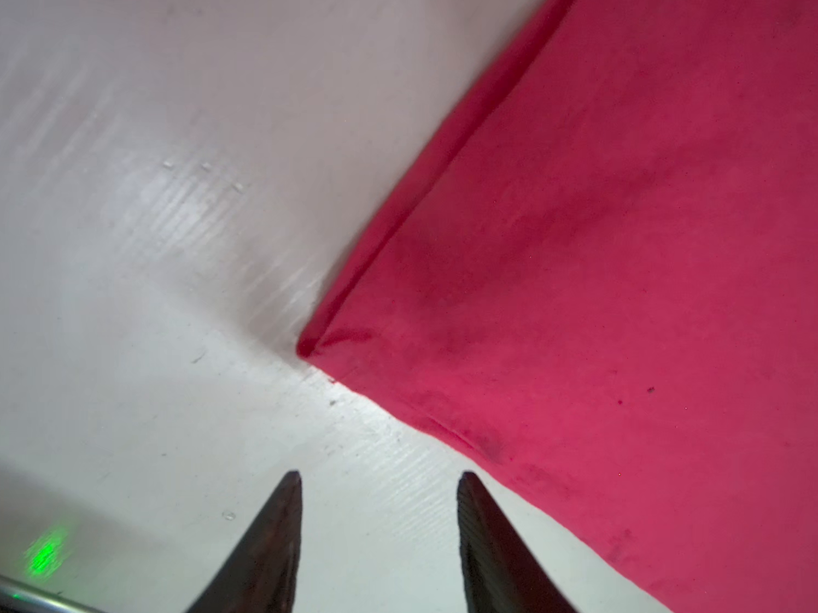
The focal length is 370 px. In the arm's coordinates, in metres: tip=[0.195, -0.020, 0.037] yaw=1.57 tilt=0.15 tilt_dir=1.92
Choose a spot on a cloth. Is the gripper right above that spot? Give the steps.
Cloth: at (615, 296)
Going straight down, the gripper lands at: (360, 402)
Offset right in the picture ≈ 0.084 m
Offset up in the picture ≈ 0.035 m
Picture right, in the arm's axes = (cos(yaw), sin(yaw)) = (cos(1.57), sin(1.57)) = (0.001, 1.000)
Picture up, in the arm's axes = (-sin(yaw), cos(yaw)) = (-1.000, 0.001)
Move = offset right · picture right + offset up · picture up = 0.084 · (0.001, 1.000) + 0.035 · (-1.000, 0.001) = (-0.035, 0.084) m
Goal = tip + move = (0.195, -0.020) + (-0.035, 0.084) = (0.160, 0.064) m
Length of the move = √((-0.035)² + 0.084²) = 0.091 m
Lined up (within 0.02 m)? 0.091 ≥ 0.02, so no
